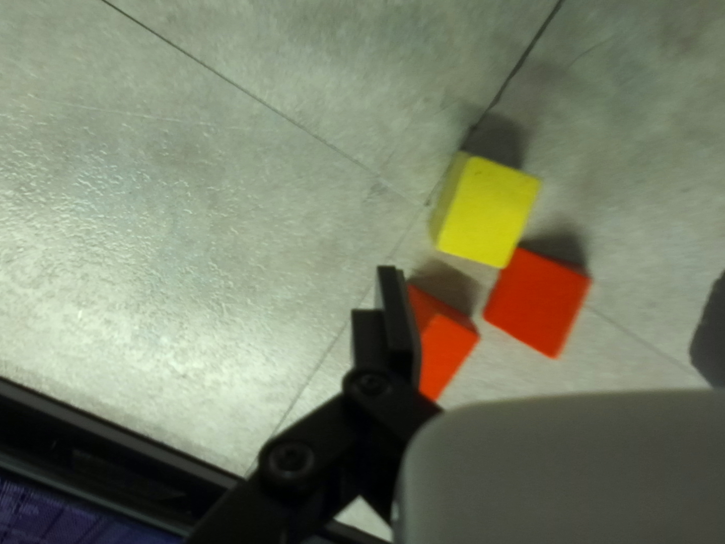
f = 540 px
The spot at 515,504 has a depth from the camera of 2.7 inches.
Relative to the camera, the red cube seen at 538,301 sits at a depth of 9.7 inches.
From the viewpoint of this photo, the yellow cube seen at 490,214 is 8.6 inches away.
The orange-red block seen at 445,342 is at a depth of 9.3 inches.
